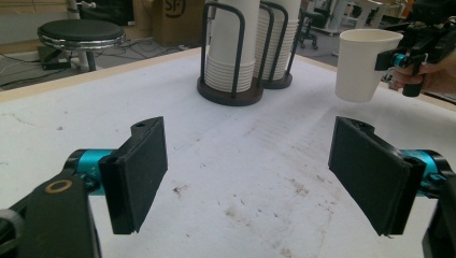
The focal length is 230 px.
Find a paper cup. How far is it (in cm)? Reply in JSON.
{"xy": [365, 43], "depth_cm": 31.1}
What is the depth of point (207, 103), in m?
0.34
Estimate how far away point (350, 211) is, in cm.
21.2
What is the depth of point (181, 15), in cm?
246.7
